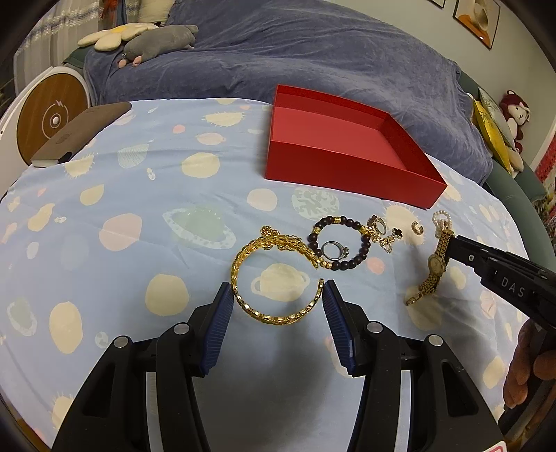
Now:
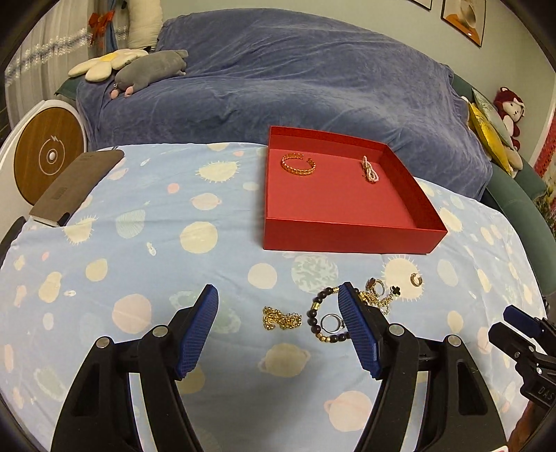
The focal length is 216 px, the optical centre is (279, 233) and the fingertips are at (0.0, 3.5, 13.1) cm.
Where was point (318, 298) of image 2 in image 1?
[319, 224]
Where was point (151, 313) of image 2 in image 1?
[141, 229]
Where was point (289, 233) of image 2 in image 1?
[292, 160]
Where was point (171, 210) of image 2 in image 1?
[175, 144]
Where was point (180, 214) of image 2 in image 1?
[183, 146]
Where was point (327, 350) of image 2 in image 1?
[328, 277]
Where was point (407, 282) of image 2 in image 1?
[408, 228]
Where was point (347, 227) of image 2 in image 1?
[350, 160]
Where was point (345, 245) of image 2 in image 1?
[347, 184]
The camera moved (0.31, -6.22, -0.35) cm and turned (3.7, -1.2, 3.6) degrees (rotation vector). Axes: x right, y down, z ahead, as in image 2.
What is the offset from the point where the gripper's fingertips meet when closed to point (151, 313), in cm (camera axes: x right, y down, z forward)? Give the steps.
Same point in image 1: (141, 229)
Lens distortion: too large to triangulate
Depth by eye: about 17.1 cm
Right of the camera: about -12.3 cm
Down from the camera: about 7.6 cm
From the fingertips = (right, down, depth) - fingertips = (-12.3, 7.6, 17.1) - (0.0, 3.5, 13.1) = (-12.3, 4.1, 4.0) cm
Between the fingers? no
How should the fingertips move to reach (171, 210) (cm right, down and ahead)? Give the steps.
Same point in image 1: (175, 144)
Lens distortion: too large to triangulate
Depth by eye: about 25.5 cm
Right of the camera: about -14.0 cm
Down from the camera: about -3.0 cm
From the fingertips = (right, down, depth) - fingertips = (-14.0, -3.0, 25.5) - (0.0, 3.5, 13.1) = (-14.0, -6.5, 12.4) cm
Between the fingers? no
